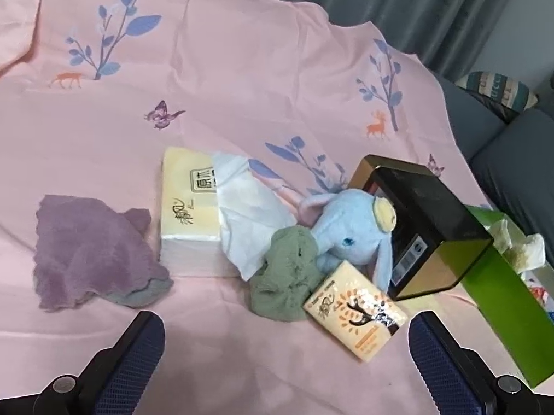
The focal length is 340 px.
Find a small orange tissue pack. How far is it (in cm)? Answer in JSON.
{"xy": [354, 310], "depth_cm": 25.5}
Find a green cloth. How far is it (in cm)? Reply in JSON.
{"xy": [286, 280], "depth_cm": 23.6}
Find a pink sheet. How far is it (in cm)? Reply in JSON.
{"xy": [73, 132], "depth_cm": 33.7}
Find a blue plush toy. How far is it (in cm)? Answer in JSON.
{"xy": [354, 231], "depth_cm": 27.4}
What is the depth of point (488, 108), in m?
1.033
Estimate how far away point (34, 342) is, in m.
0.166
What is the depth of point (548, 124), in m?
0.806
